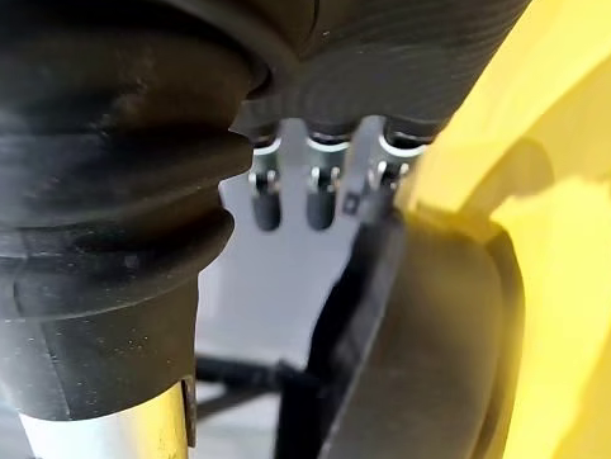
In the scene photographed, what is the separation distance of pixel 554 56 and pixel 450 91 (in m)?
0.10

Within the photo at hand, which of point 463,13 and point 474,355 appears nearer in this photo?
point 463,13

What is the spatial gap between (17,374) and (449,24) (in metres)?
0.10

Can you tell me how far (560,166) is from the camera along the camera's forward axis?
0.17m

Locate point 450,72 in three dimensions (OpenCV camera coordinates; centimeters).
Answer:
(3.3, -3.5, 9.6)

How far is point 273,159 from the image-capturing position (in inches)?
6.11

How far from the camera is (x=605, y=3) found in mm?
153

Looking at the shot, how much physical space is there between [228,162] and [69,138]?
0.081 feet

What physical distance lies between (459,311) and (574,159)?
0.07 meters

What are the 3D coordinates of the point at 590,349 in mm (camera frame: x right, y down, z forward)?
(103, 44, 146)

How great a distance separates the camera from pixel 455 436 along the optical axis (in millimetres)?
147

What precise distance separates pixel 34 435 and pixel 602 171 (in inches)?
7.44

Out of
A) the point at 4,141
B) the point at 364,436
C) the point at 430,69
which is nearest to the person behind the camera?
the point at 4,141

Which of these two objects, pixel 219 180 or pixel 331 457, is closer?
pixel 219 180

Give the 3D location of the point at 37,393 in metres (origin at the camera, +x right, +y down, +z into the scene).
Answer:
(-0.048, 0.029, 0.062)

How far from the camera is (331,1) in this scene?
0.218 feet

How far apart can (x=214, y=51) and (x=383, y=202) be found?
12.6cm

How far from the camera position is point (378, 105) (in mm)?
105

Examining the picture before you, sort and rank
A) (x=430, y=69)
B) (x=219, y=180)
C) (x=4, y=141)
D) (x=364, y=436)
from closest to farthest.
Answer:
(x=4, y=141)
(x=219, y=180)
(x=430, y=69)
(x=364, y=436)

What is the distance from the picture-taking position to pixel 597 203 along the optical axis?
150mm

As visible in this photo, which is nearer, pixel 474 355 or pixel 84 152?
pixel 84 152

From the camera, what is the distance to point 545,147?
175 millimetres

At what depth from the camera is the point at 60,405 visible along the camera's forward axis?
2.48 inches
